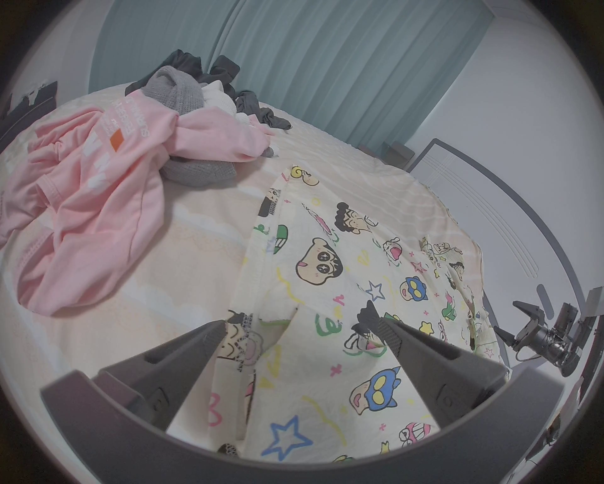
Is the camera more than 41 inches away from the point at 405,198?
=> nope
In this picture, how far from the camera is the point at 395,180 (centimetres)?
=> I'd estimate 59.5 centimetres.
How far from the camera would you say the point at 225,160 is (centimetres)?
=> 15.0 centimetres from the camera.
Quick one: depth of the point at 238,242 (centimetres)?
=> The point at 238,242 sits about 13.9 centimetres away.
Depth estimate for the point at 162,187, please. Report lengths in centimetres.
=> The point at 162,187 sits about 10.3 centimetres away.
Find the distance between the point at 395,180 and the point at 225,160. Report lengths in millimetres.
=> Somewhere around 670 millimetres.
